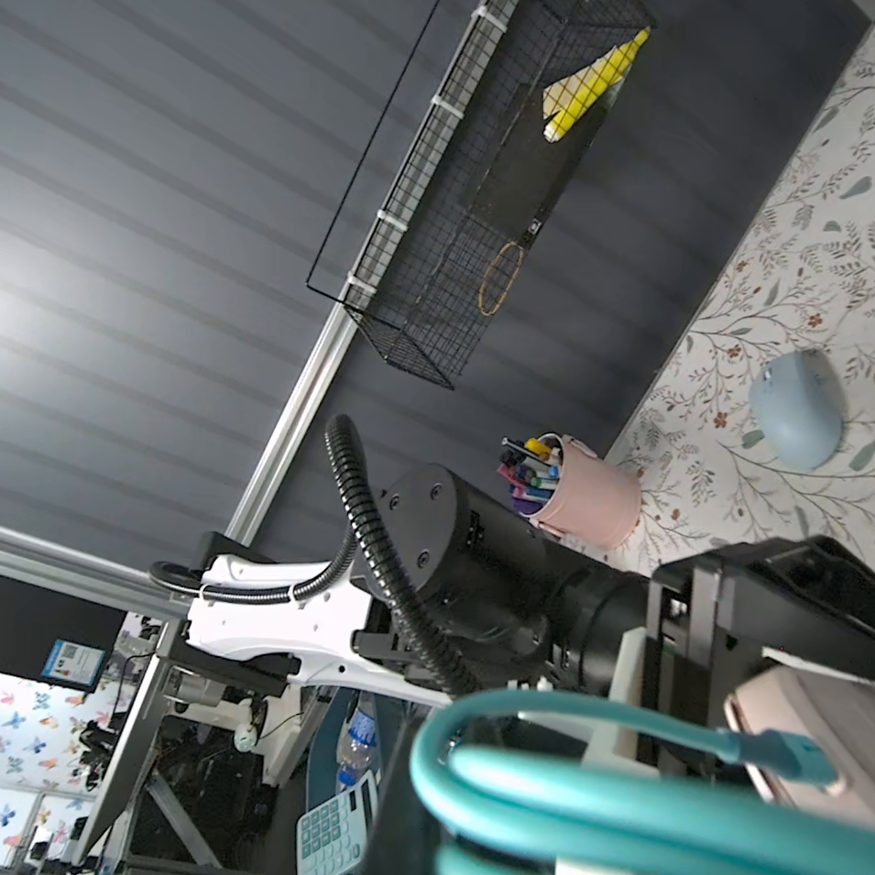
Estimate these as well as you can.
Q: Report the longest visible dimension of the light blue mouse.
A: 10.1cm
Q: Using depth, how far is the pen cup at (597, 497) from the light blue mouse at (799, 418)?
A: 22.5cm
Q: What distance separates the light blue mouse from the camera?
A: 53.7cm
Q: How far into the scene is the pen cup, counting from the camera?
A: 68.9cm
